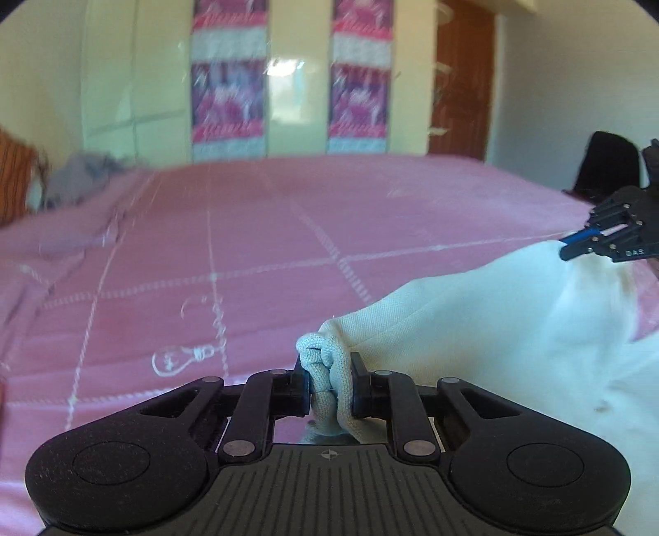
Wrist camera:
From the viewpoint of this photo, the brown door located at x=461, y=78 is 2.118 meters away.
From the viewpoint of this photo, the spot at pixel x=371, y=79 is 1.513 meters away.
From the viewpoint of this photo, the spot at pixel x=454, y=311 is 0.179 meters away.
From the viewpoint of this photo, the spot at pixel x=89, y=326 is 0.222 meters away.
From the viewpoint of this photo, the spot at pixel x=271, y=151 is 1.550 meters away.
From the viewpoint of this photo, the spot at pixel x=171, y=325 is 0.236 meters away.
